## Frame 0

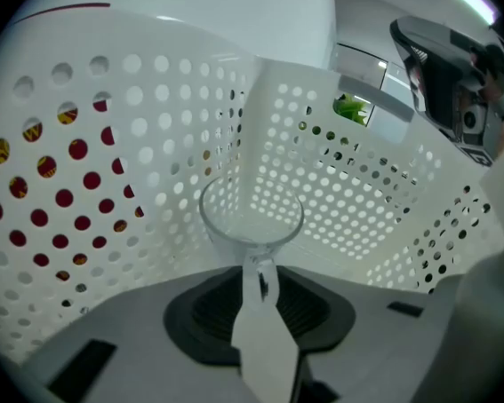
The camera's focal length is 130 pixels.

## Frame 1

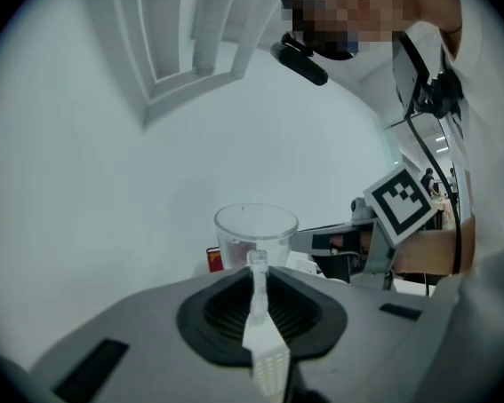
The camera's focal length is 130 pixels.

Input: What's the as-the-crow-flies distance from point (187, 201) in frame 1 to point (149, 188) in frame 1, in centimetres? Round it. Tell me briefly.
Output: Estimated: 17 cm.
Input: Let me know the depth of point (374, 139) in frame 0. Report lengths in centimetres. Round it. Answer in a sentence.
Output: It's 9 cm away.
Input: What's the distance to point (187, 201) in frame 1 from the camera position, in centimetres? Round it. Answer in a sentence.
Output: It's roughly 53 cm from the lens.
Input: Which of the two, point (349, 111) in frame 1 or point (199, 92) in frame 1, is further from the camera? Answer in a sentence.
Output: Point (349, 111) in frame 1 is the more distant one.
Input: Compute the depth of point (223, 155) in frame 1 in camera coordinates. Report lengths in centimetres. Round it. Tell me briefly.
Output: 58 cm from the camera.
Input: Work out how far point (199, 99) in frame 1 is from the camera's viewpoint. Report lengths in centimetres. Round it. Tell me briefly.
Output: About 56 cm from the camera.
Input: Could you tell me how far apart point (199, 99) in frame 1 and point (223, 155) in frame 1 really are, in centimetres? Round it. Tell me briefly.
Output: Roughly 33 cm.
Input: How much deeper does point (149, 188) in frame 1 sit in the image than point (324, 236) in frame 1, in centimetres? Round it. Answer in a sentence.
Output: That's about 33 cm.
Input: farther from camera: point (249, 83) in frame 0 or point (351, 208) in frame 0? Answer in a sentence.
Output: I think point (351, 208) in frame 0.
